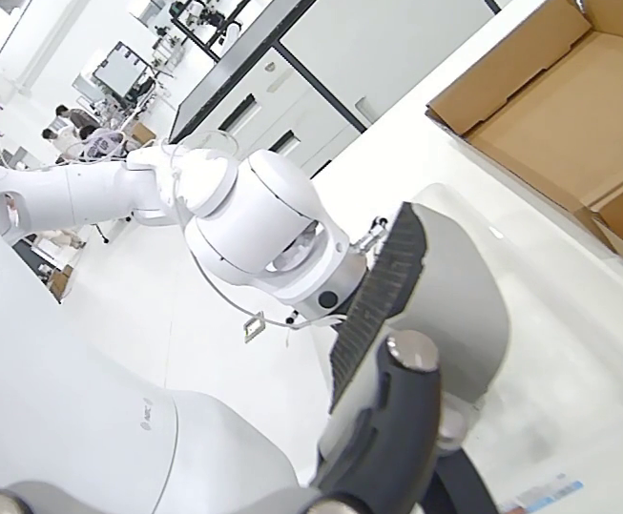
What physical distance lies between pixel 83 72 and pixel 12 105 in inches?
41.44

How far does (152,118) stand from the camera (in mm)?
5138

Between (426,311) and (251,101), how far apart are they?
102.8 cm

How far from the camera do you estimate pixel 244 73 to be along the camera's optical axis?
3.283 ft

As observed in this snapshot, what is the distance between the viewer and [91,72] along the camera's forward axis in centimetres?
497.2

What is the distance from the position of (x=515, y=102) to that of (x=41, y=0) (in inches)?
240.24

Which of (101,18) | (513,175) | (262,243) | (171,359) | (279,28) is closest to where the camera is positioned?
(262,243)

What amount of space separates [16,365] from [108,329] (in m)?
3.272

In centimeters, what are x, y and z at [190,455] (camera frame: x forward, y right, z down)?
(46.1, -12.4, 20.4)

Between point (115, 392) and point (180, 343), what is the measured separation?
85.11 inches

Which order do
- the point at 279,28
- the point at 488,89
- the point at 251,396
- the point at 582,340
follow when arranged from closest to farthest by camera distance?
the point at 582,340 → the point at 488,89 → the point at 279,28 → the point at 251,396

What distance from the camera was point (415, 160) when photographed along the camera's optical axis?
75.8 centimetres

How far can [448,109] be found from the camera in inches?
27.01

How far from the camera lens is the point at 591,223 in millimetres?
444

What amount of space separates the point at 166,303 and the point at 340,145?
2.182 metres

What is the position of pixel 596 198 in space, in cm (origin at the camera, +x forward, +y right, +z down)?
(42.6, 22.0, -4.6)

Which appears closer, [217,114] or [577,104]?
[577,104]

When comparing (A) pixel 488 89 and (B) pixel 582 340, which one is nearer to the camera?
(B) pixel 582 340

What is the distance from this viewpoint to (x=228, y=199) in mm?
355

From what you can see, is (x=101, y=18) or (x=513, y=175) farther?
(x=101, y=18)

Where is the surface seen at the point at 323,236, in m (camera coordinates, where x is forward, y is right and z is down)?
(0.379, 0.005, -0.014)

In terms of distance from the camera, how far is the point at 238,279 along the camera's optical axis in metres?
0.381

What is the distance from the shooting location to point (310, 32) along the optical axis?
99.0 cm
